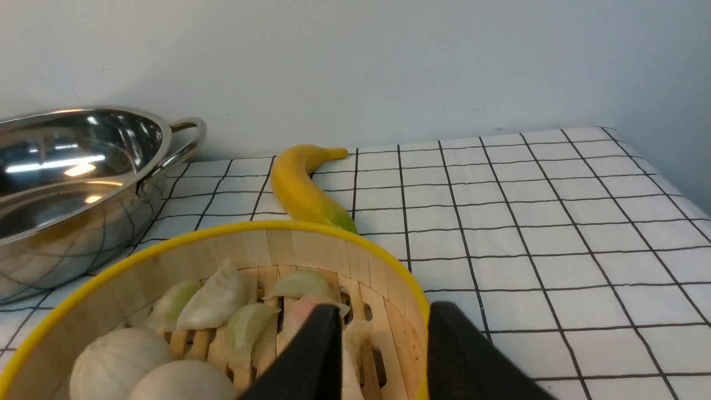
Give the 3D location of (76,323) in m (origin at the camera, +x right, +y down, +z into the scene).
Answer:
(-0.170, 0.067, 0.298)

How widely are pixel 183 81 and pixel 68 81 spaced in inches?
4.75

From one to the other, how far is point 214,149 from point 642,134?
19.66 inches

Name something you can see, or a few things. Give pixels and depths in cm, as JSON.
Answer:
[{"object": "steamer", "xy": [311, 250], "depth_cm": 36.0}]

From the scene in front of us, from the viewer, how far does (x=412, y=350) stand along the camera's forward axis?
294mm

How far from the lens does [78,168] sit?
0.53 m

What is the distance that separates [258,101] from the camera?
552mm

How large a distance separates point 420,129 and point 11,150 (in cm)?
42.7

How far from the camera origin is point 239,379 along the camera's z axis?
0.29m

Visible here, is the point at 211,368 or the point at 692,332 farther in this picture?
the point at 692,332

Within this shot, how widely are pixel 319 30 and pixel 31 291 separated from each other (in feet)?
1.13

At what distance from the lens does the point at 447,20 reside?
0.51 meters

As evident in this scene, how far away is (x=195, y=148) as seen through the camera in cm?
44.1

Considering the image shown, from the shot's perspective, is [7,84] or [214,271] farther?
[7,84]

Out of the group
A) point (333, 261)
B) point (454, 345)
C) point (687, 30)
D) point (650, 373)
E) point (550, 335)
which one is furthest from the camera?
point (687, 30)

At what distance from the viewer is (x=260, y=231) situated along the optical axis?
360mm

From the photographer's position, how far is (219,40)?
513 millimetres

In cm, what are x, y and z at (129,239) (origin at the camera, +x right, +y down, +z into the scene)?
(-20.5, 2.6, 43.8)
